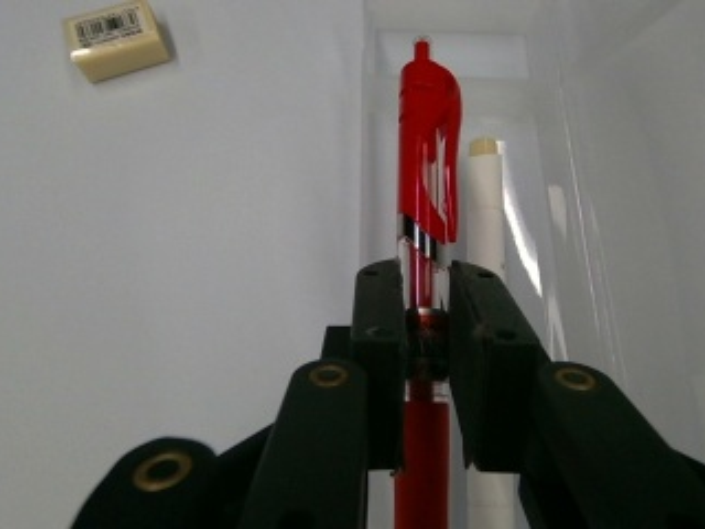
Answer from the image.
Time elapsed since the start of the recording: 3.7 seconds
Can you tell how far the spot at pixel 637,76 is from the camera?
19.1 centimetres.
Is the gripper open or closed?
The gripper appears to be nearly closed, with its jaws on either side of a red pen.
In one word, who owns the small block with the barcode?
Unknown
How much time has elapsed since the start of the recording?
3.7 seconds
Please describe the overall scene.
A black gripper is positioned around a red pen in a clear plastic container, with a white pen-like object lying beside it. To the left is a plain white surface, on which a small cream-coloured block with a barcode rests.
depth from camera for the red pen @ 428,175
10.3 centimetres.
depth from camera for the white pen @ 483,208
15.9 centimetres.
